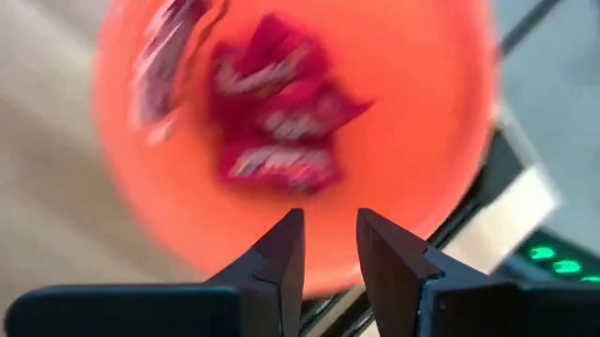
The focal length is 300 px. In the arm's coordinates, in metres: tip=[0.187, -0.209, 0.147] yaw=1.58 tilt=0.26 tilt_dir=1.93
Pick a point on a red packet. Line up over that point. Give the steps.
Red packet: at (261, 163)
Going straight down, the gripper lands at: (291, 163)
Error right in the picture ≈ -0.019 m
Error up in the picture ≈ 0.002 m
Picture right, in the arm's axes = (cos(yaw), sin(yaw)) = (cos(1.58), sin(1.58)) = (-0.009, 1.000)
Picture up, in the arm's axes = (-sin(yaw), cos(yaw)) = (-1.000, -0.009)
Move = error right × picture right + error up × picture up = -0.019 × (-0.009, 1.000) + 0.002 × (-1.000, -0.009) = (-0.002, -0.019) m
Target = tip + move = (0.187, -0.209) + (-0.002, -0.019) = (0.185, -0.228) m
Distance to move = √((-0.002)² + (-0.019)²) = 0.019 m
Already lined up (within 0.02 m)? 0.019 < 0.02, so yes
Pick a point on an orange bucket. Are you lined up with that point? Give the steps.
Orange bucket: at (409, 47)
Going straight down, the gripper lands at: (291, 163)
Error right in the picture ≈ 0.065 m
Error up in the picture ≈ 0.067 m
Picture right, in the arm's axes = (cos(yaw), sin(yaw)) = (cos(1.58), sin(1.58)) = (-0.009, 1.000)
Picture up, in the arm's axes = (-sin(yaw), cos(yaw)) = (-1.000, -0.009)
Move = error right × picture right + error up × picture up = 0.065 × (-0.009, 1.000) + 0.067 × (-1.000, -0.009) = (-0.068, 0.064) m
Target = tip + move = (0.187, -0.209) + (-0.068, 0.064) = (0.119, -0.145) m
Distance to move = √((-0.068)² + 0.064²) = 0.093 m
Lined up (within 0.02 m)? 0.093 ≥ 0.02, so no
